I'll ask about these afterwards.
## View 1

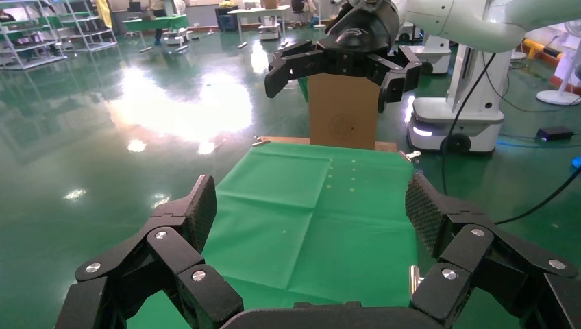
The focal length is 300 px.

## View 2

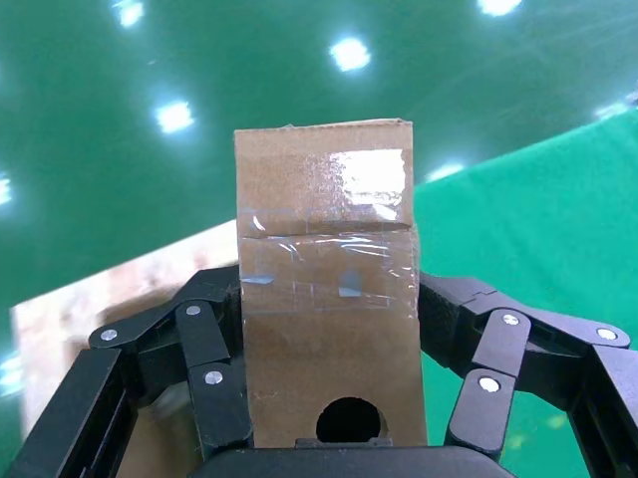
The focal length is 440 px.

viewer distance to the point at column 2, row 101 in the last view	28 inches
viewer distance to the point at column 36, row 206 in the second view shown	26 inches
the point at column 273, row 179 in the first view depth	37 inches
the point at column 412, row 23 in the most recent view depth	30 inches
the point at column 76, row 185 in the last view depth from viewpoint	26 inches
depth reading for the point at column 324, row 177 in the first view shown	37 inches
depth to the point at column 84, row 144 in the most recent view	27 inches
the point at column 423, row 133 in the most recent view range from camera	27 inches
